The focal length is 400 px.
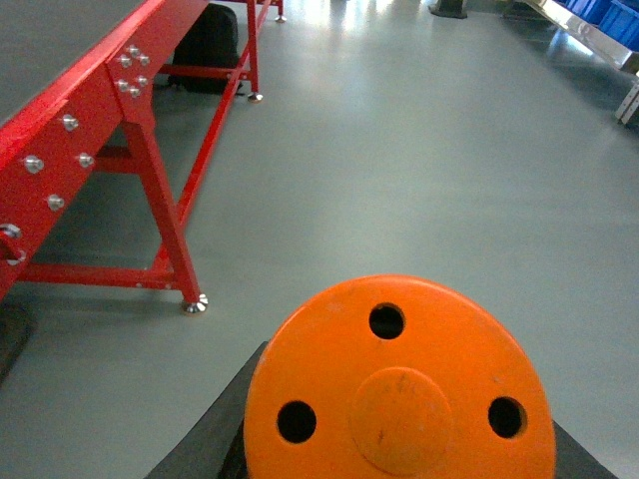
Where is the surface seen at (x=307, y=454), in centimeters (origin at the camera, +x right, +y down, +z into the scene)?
(-0.3, 3.6, 6.9)

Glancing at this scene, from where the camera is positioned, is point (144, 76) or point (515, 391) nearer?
point (515, 391)

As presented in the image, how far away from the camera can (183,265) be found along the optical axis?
1059mm

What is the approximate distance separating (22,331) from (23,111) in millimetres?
886

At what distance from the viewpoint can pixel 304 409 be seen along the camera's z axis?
0.233 ft

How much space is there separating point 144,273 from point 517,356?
120.2cm

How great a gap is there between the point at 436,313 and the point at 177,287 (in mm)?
1159

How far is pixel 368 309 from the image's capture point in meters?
0.07

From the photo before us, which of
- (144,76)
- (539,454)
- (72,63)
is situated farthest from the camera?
(144,76)

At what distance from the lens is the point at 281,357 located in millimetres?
71

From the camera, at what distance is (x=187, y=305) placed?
121.2 centimetres

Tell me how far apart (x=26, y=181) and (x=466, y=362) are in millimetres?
508

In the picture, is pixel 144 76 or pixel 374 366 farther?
pixel 144 76

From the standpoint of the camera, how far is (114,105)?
61.3 centimetres

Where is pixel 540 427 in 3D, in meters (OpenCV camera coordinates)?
(0.037, 0.031, 0.068)

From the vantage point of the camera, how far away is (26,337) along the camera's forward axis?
43.84 inches

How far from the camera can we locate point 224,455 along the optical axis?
68mm

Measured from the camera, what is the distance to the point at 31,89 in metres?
0.50

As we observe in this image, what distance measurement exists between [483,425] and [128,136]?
79.6 cm

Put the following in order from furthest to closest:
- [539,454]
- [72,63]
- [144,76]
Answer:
[144,76], [72,63], [539,454]

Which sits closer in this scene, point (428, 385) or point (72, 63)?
point (428, 385)

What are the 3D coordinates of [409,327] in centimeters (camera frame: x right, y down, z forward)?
(1.5, 1.4, 6.9)
